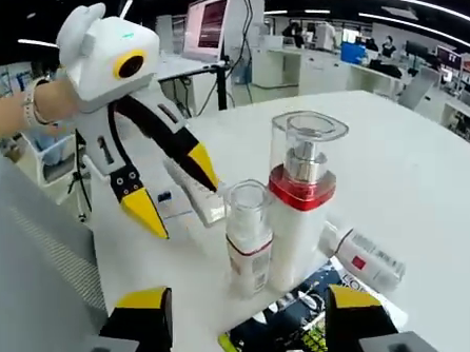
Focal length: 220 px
**Question:** Does the small bottle at column 248, row 198 have a width smaller than 0.05 metres?
(A) No (B) Yes
**Answer:** B

**Question:** Hey, the place where the tall bottle at column 301, row 182 is: how would the small bottle at column 248, row 198 have to move to get there, in the camera's left/right, up/down and forward/back?
(A) 0.032 metres to the right, 0.009 metres up, 0.008 metres back (B) 0.032 metres to the left, 0.009 metres up, 0.008 metres back
**Answer:** A

